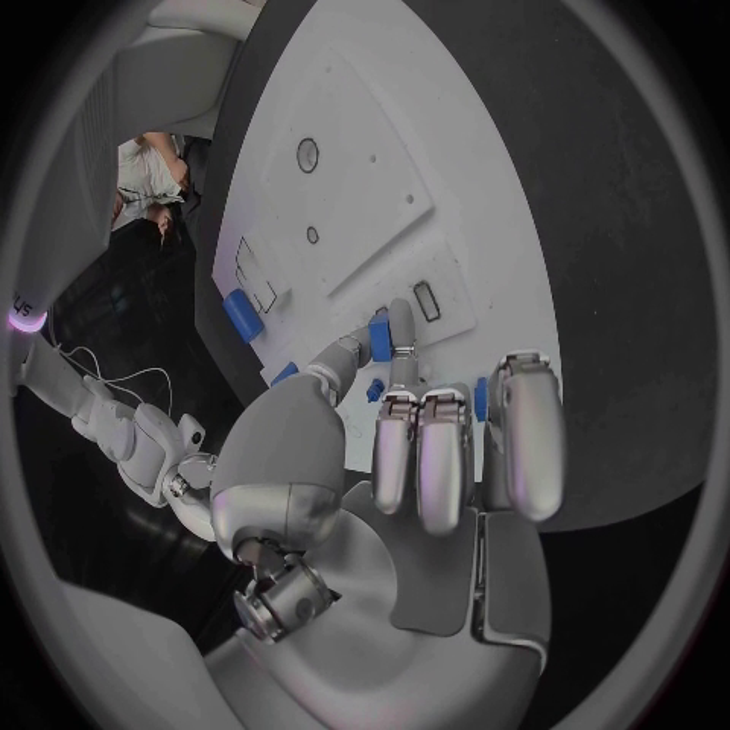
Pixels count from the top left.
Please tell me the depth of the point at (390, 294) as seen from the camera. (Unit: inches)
About 5.5in
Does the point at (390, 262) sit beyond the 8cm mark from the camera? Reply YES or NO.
YES
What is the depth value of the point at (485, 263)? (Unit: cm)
About 10.5cm
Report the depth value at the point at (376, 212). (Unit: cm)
About 11.4cm
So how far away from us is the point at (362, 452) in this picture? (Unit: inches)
About 11.2in
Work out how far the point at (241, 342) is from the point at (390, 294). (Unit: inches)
About 12.5in
